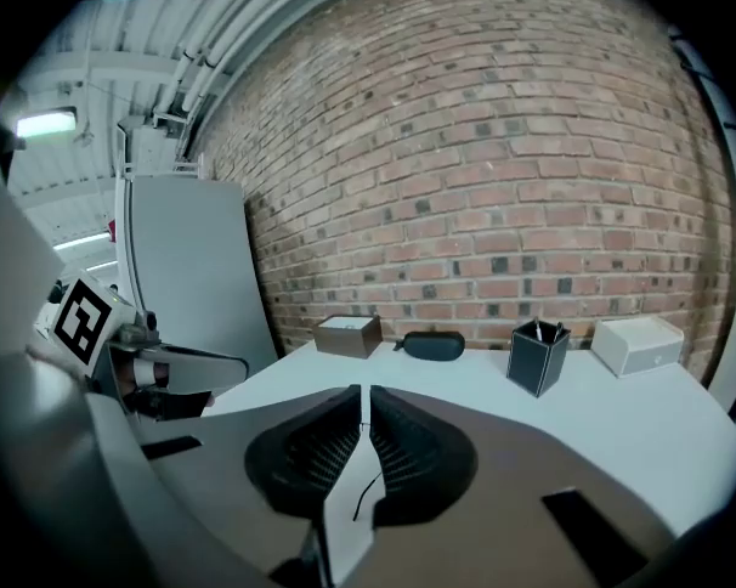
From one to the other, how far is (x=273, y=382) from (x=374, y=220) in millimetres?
561

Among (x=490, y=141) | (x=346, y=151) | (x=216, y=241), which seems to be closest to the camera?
(x=490, y=141)

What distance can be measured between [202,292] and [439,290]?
84.5 centimetres

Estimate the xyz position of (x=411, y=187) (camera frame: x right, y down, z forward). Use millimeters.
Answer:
(119, -294, 459)

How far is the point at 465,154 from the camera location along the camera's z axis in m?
0.370

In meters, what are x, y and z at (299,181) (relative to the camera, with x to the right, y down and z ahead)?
(-0.266, -0.438, 0.624)

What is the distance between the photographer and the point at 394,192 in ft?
1.588

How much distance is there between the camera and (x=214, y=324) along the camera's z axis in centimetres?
60.2

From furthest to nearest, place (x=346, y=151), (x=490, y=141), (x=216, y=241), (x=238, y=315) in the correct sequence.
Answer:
(x=238, y=315)
(x=216, y=241)
(x=346, y=151)
(x=490, y=141)

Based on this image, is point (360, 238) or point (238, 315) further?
point (238, 315)

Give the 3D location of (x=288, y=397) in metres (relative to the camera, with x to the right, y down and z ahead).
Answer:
(-0.196, 0.257, 0.395)

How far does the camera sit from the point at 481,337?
1.543 feet

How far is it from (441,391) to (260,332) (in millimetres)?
804

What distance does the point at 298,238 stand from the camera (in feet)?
2.281

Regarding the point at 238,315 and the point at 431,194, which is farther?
the point at 238,315

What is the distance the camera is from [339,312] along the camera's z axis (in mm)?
689

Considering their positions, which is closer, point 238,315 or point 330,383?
point 330,383

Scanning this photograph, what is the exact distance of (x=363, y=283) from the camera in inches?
23.94

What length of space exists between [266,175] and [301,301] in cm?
61.5

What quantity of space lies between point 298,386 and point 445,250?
1.746ft

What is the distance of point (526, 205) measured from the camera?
1.115 ft

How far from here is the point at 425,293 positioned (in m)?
0.519

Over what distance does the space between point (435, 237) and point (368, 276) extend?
0.238 m
